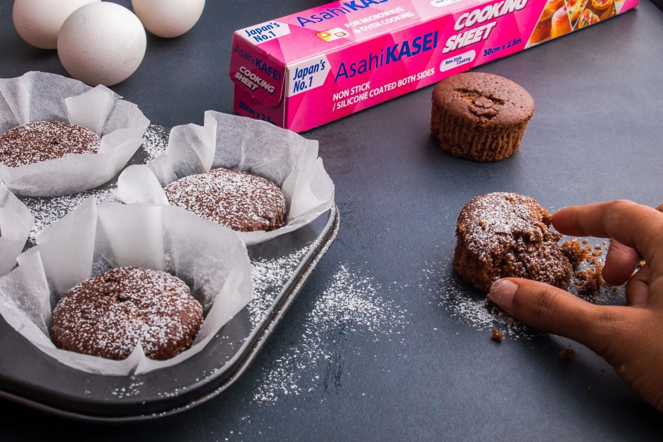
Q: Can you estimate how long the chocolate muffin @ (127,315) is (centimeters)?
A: 6.9 cm
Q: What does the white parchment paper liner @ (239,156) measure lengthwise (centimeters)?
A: 11.4 cm
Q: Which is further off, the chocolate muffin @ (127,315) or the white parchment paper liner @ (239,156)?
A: the white parchment paper liner
